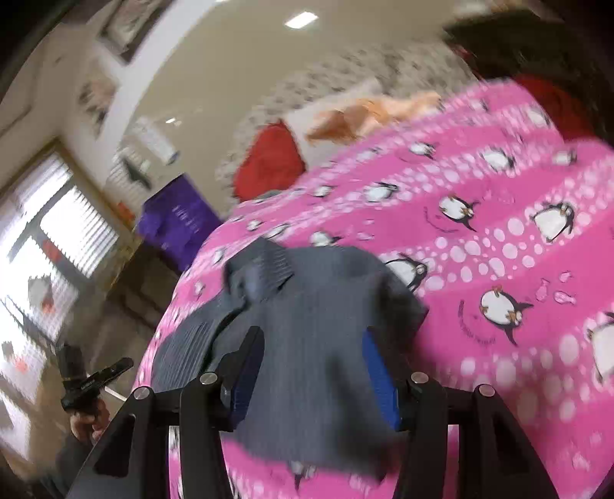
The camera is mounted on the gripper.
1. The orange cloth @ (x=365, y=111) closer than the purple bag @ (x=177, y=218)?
yes
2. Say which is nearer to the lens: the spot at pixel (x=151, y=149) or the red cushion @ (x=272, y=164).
the red cushion @ (x=272, y=164)
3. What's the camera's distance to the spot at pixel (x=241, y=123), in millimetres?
958 mm
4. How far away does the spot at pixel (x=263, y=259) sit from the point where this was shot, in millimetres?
390 mm
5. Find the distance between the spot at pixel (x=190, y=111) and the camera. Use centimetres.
109.9 cm
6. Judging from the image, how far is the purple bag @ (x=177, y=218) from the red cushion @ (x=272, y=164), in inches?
17.0 in
